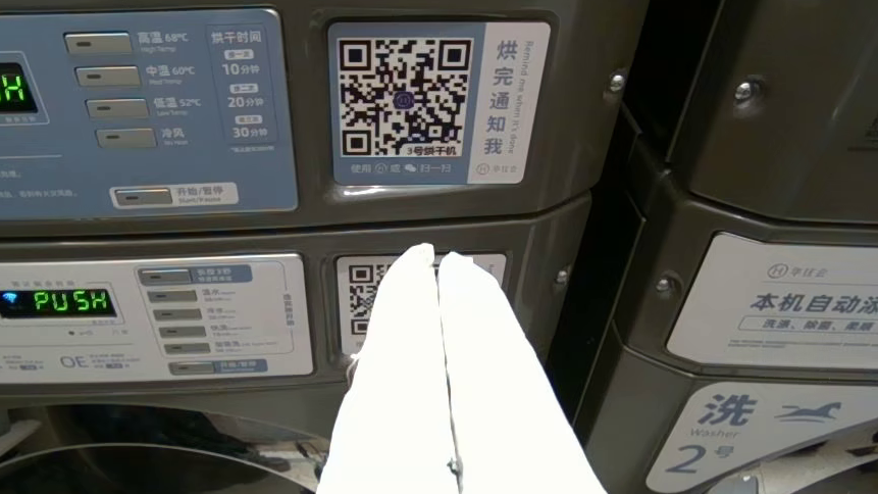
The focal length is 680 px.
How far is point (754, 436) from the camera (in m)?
0.513
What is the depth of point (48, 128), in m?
0.310
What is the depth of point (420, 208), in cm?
36.1
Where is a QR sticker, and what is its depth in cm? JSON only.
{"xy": [403, 75], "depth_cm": 30.8}
